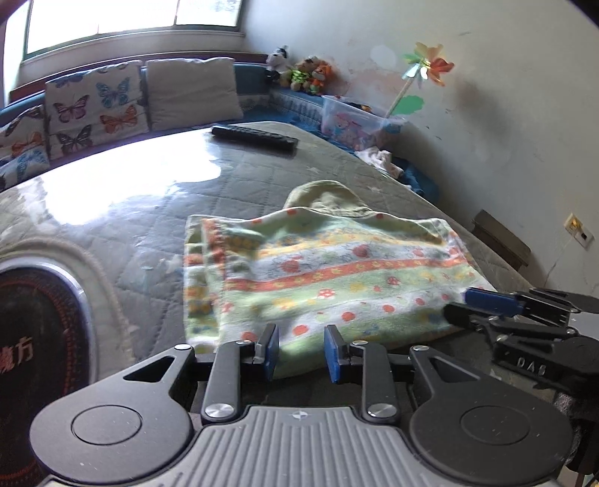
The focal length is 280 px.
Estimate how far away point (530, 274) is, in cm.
114.2
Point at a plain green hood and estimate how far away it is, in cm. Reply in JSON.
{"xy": [325, 197], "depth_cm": 32.0}
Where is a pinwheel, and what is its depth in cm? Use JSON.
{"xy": [427, 71], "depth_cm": 104.6}
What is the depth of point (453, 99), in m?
1.136
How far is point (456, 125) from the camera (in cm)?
119.3
